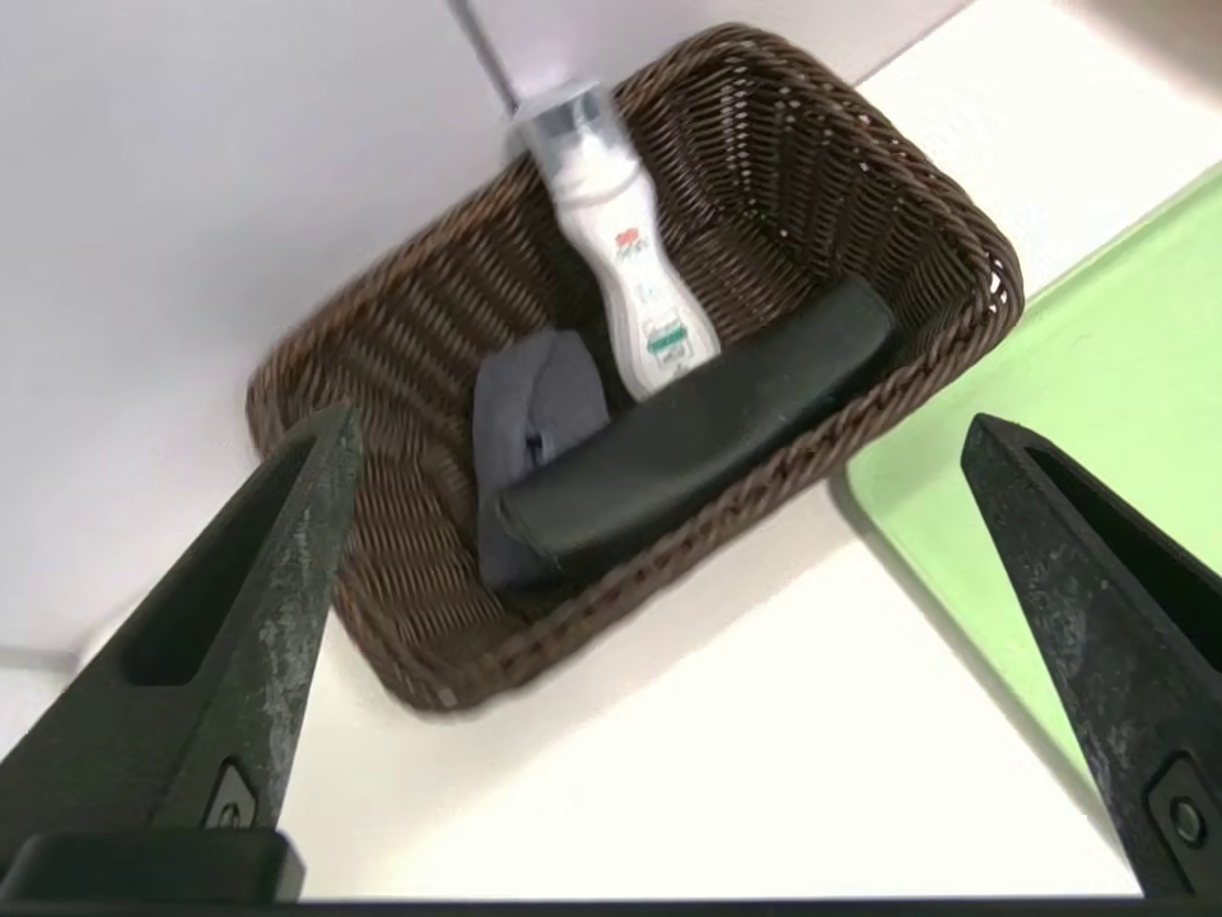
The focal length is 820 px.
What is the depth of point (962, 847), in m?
0.335
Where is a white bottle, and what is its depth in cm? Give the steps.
Location: (630, 261)
Edge pixels: (579, 252), (657, 219)
Apparent size = sqrt((657 - 579)^2 + (252 - 219)^2) = 85 px
Physical size ≈ 3.7 cm
Distance from the camera = focal length * physical size / apparent size = 820 * 3.7 / 85 = 35.7 cm
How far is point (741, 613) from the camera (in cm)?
39.3
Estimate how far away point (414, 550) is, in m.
0.401
